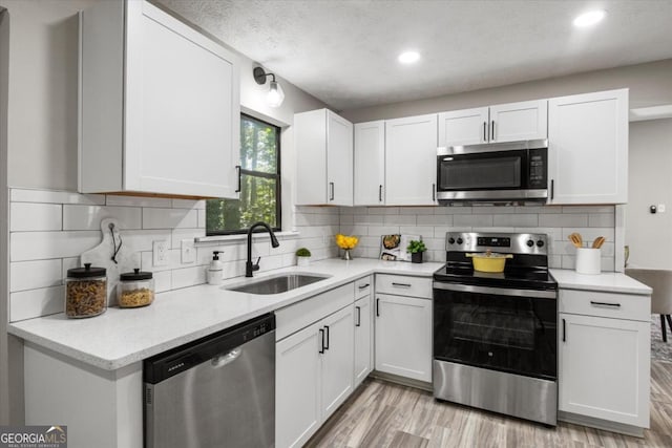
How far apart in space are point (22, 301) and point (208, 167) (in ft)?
2.93

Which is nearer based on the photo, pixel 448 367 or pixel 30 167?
pixel 30 167

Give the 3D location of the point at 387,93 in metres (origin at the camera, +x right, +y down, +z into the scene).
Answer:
(0.47, -1.18, 3.18)

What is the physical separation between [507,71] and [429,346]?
216 cm

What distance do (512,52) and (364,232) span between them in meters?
1.93

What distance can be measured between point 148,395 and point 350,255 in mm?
2461

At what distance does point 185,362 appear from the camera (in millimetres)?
1198

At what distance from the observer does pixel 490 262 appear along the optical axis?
2643mm

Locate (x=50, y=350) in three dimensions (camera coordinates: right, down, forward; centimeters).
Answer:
(-100, 44, 122)

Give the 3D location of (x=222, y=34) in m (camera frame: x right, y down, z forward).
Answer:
(-0.70, -1.16, 2.14)

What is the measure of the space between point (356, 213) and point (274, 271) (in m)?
1.24

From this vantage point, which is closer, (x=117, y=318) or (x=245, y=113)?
(x=117, y=318)

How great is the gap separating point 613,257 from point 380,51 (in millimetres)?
2272

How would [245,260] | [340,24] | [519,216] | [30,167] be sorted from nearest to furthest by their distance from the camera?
[30,167]
[340,24]
[245,260]
[519,216]

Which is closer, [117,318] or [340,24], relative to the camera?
[117,318]

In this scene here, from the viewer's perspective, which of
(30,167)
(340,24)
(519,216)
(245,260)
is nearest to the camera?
(30,167)

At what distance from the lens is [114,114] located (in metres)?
1.37

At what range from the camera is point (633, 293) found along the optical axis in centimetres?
205

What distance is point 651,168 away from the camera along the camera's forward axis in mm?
4703

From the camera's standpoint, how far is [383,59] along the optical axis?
2.50 meters

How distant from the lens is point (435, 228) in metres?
3.21

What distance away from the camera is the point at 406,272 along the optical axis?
2635 millimetres

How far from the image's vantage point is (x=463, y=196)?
269 centimetres
